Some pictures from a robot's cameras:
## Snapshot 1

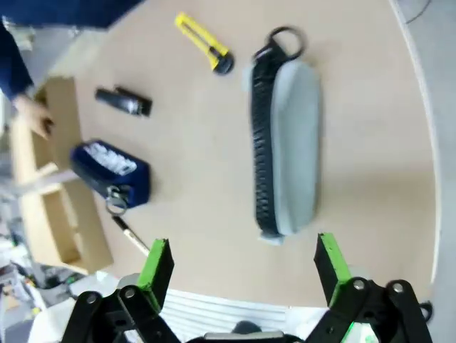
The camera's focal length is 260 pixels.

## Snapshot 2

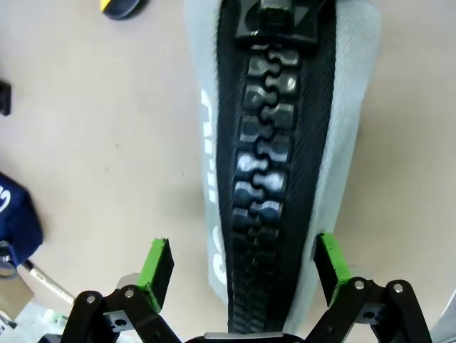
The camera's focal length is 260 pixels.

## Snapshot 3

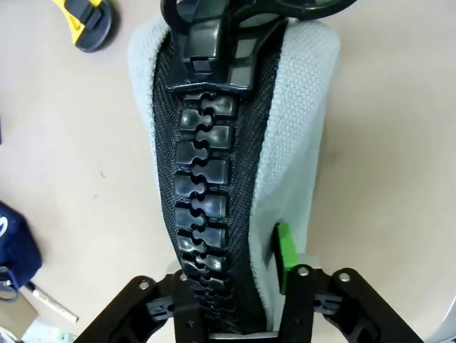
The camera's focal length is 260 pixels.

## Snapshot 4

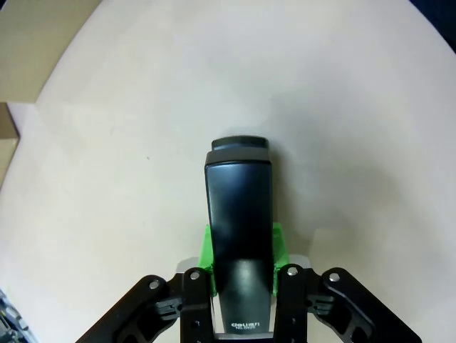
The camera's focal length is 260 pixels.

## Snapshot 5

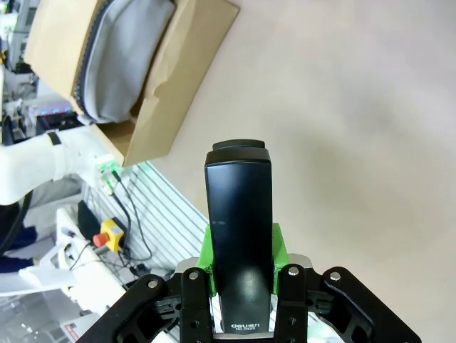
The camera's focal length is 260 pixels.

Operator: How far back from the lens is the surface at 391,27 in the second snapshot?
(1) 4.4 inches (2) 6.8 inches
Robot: (1) 4.4 inches
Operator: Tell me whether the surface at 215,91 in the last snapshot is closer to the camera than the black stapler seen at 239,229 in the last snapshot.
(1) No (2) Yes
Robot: (1) No
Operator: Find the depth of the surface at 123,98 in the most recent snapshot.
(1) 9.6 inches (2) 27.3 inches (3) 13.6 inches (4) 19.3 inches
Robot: (3) 13.6 inches
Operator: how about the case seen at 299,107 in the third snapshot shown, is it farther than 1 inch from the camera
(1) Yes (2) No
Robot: (1) Yes
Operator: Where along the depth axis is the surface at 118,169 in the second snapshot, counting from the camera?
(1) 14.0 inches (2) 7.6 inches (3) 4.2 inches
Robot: (2) 7.6 inches
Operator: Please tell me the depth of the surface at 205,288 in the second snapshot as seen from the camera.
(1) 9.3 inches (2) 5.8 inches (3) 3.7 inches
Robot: (1) 9.3 inches
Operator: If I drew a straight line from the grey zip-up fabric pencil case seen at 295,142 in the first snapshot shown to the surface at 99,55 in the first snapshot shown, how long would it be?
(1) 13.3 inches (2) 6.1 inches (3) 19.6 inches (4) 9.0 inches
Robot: (3) 19.6 inches
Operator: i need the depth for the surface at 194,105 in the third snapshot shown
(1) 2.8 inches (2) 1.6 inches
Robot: (1) 2.8 inches
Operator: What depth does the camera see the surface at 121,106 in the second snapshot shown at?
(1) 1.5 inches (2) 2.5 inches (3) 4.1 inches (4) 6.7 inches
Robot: (4) 6.7 inches
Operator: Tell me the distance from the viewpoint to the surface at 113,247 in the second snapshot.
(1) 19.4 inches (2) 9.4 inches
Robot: (2) 9.4 inches
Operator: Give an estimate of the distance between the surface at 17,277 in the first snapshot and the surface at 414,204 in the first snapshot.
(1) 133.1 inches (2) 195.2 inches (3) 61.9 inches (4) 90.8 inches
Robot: (1) 133.1 inches
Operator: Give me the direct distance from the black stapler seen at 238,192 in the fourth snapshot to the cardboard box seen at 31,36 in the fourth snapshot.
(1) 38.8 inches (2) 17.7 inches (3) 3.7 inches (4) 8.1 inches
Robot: (4) 8.1 inches
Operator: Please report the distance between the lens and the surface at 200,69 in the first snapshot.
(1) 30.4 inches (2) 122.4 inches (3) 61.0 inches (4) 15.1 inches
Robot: (4) 15.1 inches
